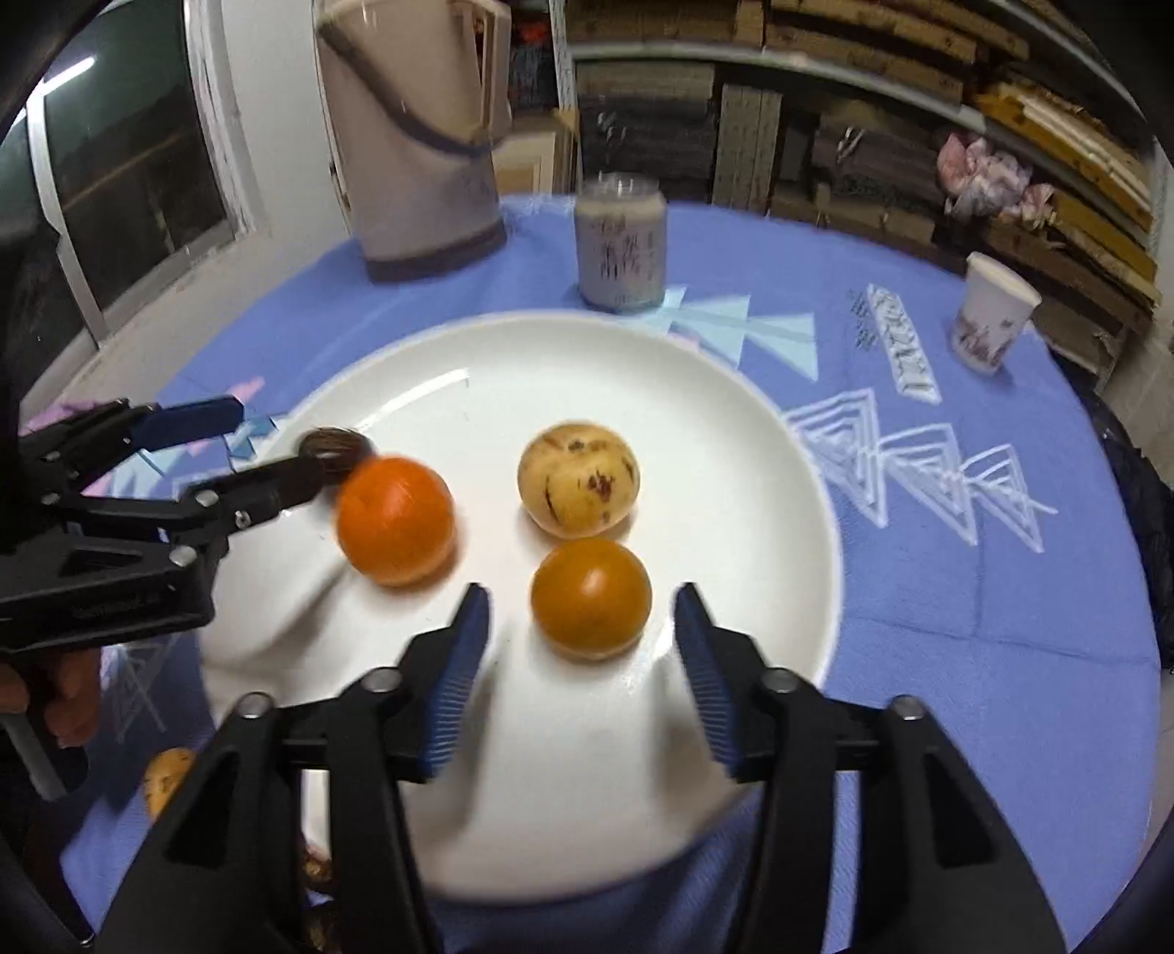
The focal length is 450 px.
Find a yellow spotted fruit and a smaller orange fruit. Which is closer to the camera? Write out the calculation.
Yellow spotted fruit: pixel (578, 478), depth ≈ 14.8 cm
Smaller orange fruit: pixel (591, 599), depth ≈ 12.3 cm
Comparison: 12.3 < 14.8
Answer: smaller orange fruit
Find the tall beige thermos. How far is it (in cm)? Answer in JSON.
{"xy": [419, 133], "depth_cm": 26.5}
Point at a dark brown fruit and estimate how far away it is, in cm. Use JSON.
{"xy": [334, 445], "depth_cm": 17.7}
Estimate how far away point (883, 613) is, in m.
0.150
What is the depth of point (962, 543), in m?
0.163
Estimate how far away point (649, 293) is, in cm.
29.7
